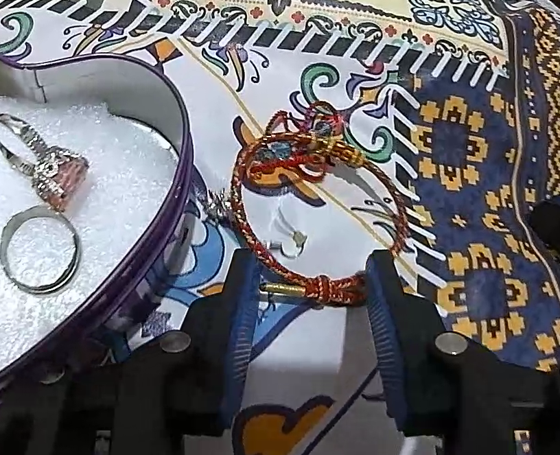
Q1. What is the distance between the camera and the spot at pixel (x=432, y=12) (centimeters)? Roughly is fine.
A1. 17 centimeters

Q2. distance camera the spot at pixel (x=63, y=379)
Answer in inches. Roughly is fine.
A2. 3 inches

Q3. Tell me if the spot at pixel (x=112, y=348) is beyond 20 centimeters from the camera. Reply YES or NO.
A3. NO

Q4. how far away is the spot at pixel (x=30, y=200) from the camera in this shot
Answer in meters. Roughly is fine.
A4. 0.09 meters

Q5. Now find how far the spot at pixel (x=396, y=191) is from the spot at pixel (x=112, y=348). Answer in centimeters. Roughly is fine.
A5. 11 centimeters

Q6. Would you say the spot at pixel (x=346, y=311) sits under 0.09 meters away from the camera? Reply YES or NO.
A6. NO

